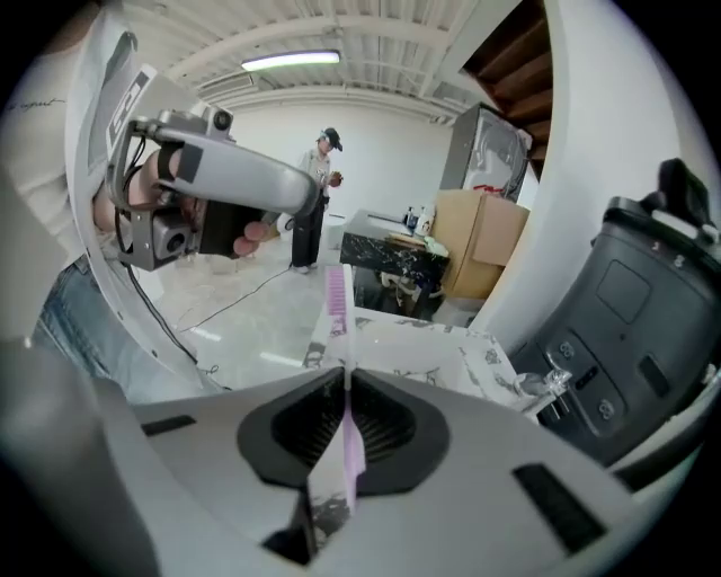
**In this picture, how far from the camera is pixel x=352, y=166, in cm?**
~248.9 centimeters

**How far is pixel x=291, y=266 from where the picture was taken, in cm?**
~214.6 centimeters

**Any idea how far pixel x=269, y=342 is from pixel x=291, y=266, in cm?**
~122.6 centimeters

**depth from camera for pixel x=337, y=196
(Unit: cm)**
~277.0 centimeters

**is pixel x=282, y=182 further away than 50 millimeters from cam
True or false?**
True

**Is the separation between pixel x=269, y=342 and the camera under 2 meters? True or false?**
True

